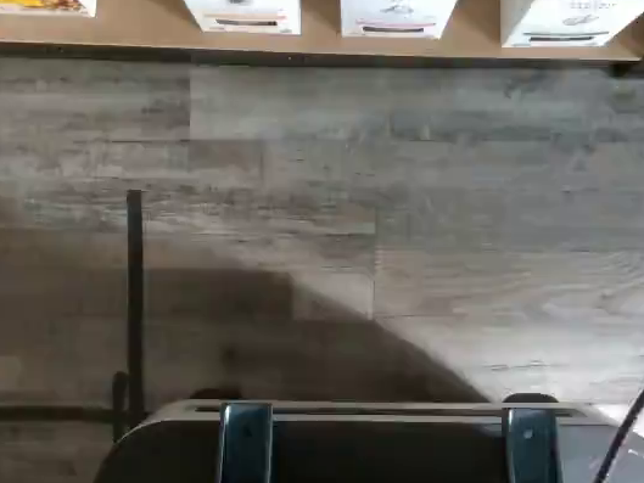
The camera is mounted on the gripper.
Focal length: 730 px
the point at (275, 195) depth estimate: 0.969 meters.
the point at (416, 37) distance from lens: 0.890 meters.
depth to the point at (546, 91): 0.962 meters.
the point at (421, 236) camera range: 0.960 meters.
camera-to-point at (44, 332) distance: 0.975 meters.
